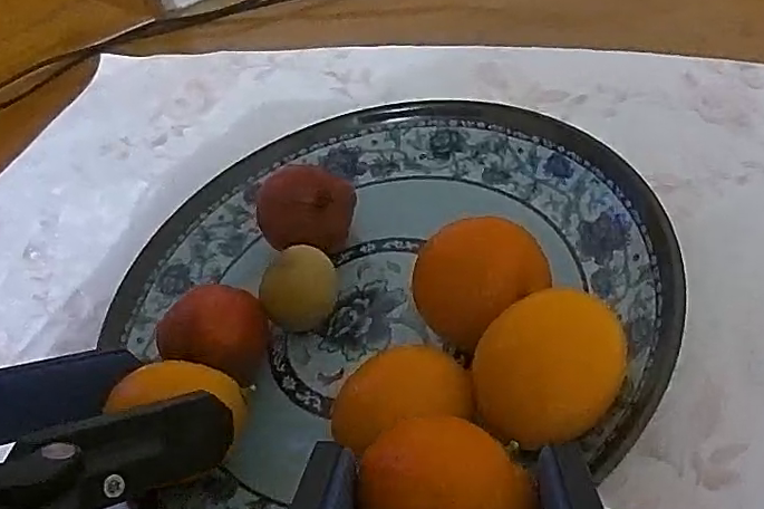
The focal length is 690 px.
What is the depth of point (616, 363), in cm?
14.7
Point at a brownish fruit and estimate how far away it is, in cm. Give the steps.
Location: (303, 202)
Edges: (255, 205), (354, 210)
Apparent span = √((354 − 255)² + (210 − 205)²) = 99 px
True span ≈ 3.1 cm
Distance from the camera = focal length × true span ÷ apparent span = 690 × 3.1 ÷ 99 = 21.6 cm
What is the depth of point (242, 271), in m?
0.227
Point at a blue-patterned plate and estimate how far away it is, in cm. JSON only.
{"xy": [434, 161], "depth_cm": 24.1}
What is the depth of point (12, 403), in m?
0.143
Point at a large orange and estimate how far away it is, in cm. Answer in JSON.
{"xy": [446, 499], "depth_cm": 10.9}
